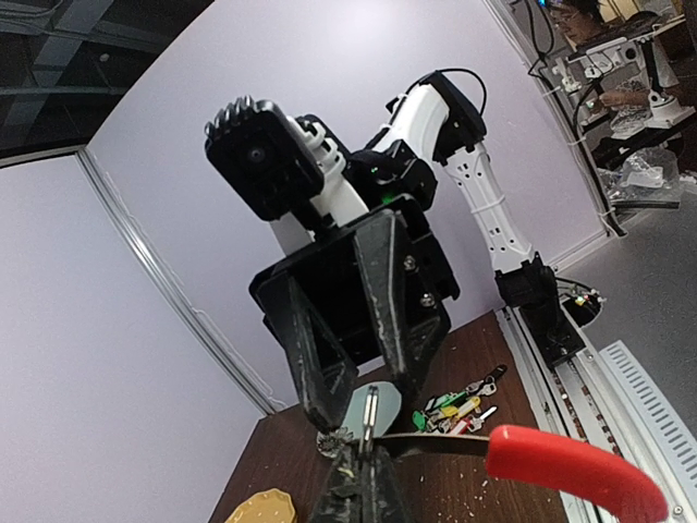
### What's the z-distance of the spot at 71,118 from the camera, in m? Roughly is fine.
2.30 m

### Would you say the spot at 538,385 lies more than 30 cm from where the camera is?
yes

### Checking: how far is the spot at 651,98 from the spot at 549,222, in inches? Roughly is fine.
29 in

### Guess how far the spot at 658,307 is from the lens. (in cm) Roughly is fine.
43 cm

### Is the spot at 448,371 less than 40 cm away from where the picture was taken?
no

